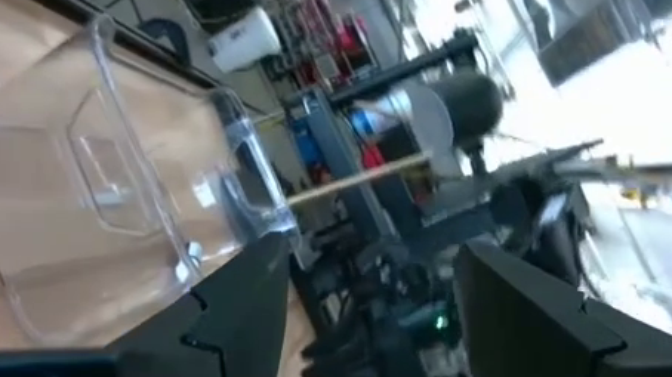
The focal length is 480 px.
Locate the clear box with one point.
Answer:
(116, 203)

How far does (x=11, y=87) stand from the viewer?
261 mm

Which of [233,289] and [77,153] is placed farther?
[77,153]

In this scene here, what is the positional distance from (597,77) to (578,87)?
8.36 inches

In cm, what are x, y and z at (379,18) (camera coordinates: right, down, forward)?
(41.1, -161.2, 448.3)

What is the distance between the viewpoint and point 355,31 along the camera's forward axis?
437.6cm

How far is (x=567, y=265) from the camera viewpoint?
411 mm

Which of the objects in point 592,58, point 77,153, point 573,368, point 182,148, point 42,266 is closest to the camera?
point 573,368

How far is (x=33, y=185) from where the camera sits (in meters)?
0.250

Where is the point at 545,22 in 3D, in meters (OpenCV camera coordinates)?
(1.801, -1.428, 4.069)

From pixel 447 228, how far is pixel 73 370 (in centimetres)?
68.3

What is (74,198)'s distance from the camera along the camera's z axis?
0.902 ft

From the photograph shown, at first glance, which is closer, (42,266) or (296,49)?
(42,266)

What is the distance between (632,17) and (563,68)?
84.5 centimetres

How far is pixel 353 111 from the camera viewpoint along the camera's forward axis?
4.981 feet

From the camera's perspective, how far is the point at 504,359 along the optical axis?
8.3 centimetres

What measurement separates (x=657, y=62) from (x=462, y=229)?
331.6cm

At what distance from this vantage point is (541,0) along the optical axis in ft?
13.230
